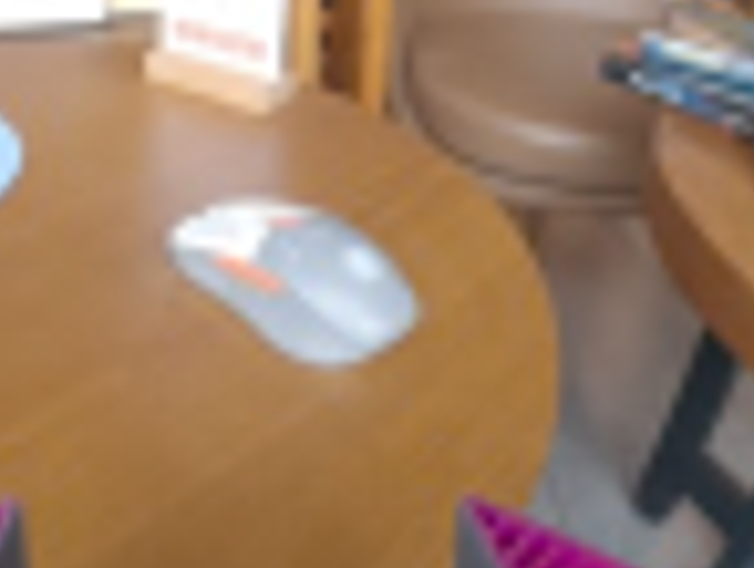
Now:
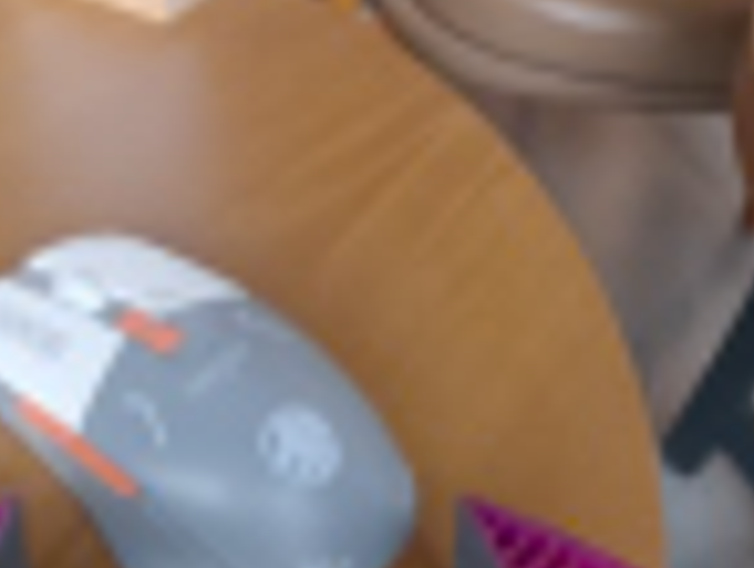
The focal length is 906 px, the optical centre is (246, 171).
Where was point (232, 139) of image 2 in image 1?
[309, 172]
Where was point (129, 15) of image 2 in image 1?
[237, 109]
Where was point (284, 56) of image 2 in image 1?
[338, 134]
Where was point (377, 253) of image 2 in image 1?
[395, 225]
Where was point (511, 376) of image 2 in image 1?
[470, 280]
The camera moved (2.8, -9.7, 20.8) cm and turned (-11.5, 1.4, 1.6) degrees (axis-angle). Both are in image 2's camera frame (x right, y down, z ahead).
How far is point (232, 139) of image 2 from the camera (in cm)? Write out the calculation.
Match in image 1: (309, 172)
Lens distortion: small
Without the rotation = (309, 172) rotated by (11.5, -1.4, -1.6) degrees = (285, -14)
Parallax in y = -14 - 139 = -153 px
Pixels from centre = -14 - 171 = -185 px
Depth = (focal length · move down - pixels from centre · move ahead) / parallax = (906 · (-9.7) - (-185) · 20.8) / (-153) = (-8788.2 - (-3848)) / (-153) = -4940.2 / (-153) = 32.3 cm
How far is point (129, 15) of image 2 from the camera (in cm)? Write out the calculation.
Match in image 1: (237, 109)
Lens distortion: small
Without the rotation = (237, 109) rotated by (11.5, -1.4, -1.6) degrees = (210, -78)
Parallax in y = -78 - 15 = -93 px
Pixels from centre = -78 - 171 = -249 px
Depth = (focal length · move down - pixels from centre · move ahead) / parallax = (906 · (-9.7) - (-249) · 20.8) / (-93) = (-8788.2 - (-5179.2)) / (-93) = -3609 / (-93) = 38.8 cm
